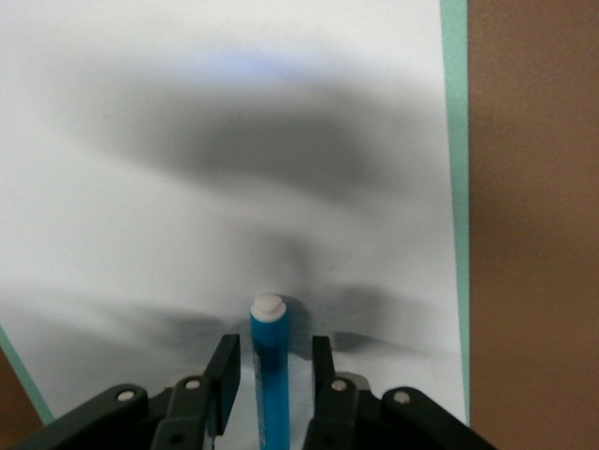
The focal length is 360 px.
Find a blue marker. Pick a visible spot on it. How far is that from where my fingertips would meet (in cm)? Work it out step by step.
Where the fingertips would meet: pixel (277, 358), depth ≈ 16.4 cm
Blue marker: pixel (269, 314), depth ≈ 15.2 cm
Ahead = object depth − fingertip depth = 15.2 − 16.4 = -1.2 cm
Right of the fingertips ≈ -0.3 cm
Down from the fingertips ≈ -2.3 cm
Total distance = √(ahead² + right² + down²) = √((-1.2)² + (-0.3)² + (-2.3)²) = 2.6 cm
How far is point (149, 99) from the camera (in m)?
0.133
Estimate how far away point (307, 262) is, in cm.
15.5
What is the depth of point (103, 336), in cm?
17.0
